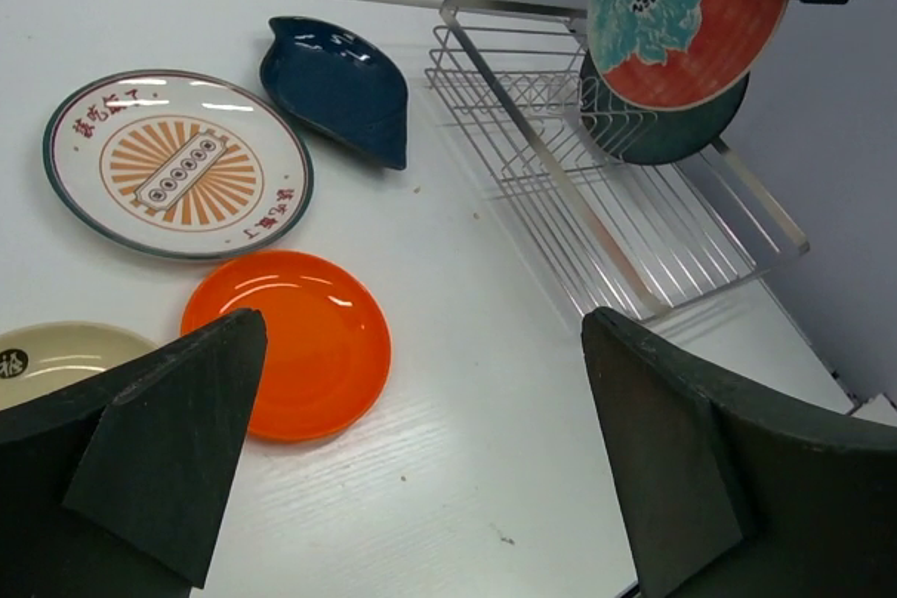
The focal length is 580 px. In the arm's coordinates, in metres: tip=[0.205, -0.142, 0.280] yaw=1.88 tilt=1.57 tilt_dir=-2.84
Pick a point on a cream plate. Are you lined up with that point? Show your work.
Cream plate: pixel (173, 162)
Spot straight below the gripper: (251, 541)
Error right in the picture ≈ -0.119 m
Error up in the picture ≈ 0.273 m
Picture right, in the arm's axes = (cos(yaw), sin(yaw)) = (cos(1.88), sin(1.88)) = (-0.304, 0.953)
Picture up, in the arm's axes = (-sin(yaw), cos(yaw)) = (-0.953, -0.304)
Move = error right * picture right + error up * picture up = -0.119 * (-0.304, 0.953) + 0.273 * (-0.953, -0.304) = (-0.224, -0.196) m
Target = tip + move = (0.205, -0.142) + (-0.224, -0.196) = (-0.019, -0.338) m
Distance to move = sqrt((-0.224)^2 + (-0.196)^2) = 0.298 m
Lined up (within 0.02 m)? 0.298 >= 0.02, so no
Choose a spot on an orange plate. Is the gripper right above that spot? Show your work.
Orange plate: pixel (326, 372)
Spot straight below the gripper: (251, 541)
Error right in the picture ≈ 0.030 m
Error up in the picture ≈ 0.115 m
Picture right, in the arm's axes = (cos(yaw), sin(yaw)) = (cos(1.88), sin(1.88)) = (-0.304, 0.953)
Picture up, in the arm's axes = (-sin(yaw), cos(yaw)) = (-0.953, -0.304)
Move = error right * picture right + error up * picture up = 0.030 * (-0.304, 0.953) + 0.115 * (-0.953, -0.304) = (-0.119, -0.006) m
Target = tip + move = (0.205, -0.142) + (-0.119, -0.006) = (0.086, -0.148) m
Distance to move = sqrt((-0.119)^2 + (-0.006)^2) = 0.119 m
Lined up (within 0.02 m)? 0.119 >= 0.02, so no
